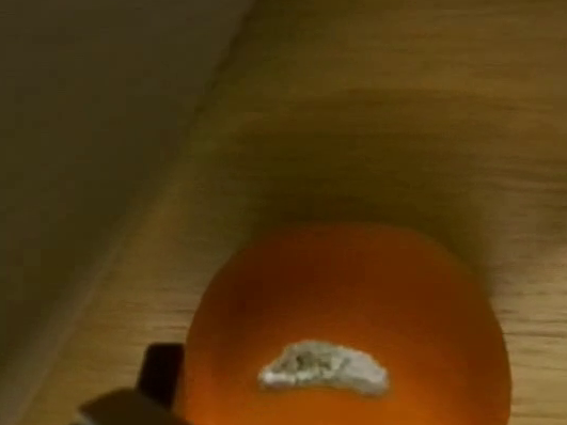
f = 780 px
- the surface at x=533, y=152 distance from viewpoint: 19 cm
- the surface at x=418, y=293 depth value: 16 cm
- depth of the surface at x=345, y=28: 19 cm
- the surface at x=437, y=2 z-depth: 18 cm
